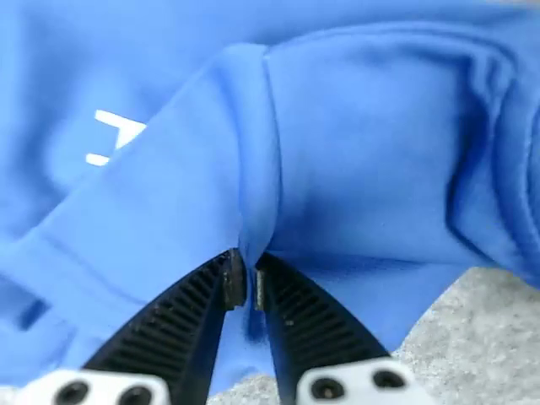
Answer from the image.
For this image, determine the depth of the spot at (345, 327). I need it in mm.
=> 91 mm.
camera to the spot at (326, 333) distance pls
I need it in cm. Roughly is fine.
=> Estimated at 9 cm.
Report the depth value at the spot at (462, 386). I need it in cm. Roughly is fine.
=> It's roughly 20 cm from the lens.
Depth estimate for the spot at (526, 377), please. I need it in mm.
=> I'd say 198 mm.
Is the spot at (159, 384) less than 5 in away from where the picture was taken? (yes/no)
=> yes
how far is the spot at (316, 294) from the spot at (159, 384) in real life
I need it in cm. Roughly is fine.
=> Around 5 cm, point to point.
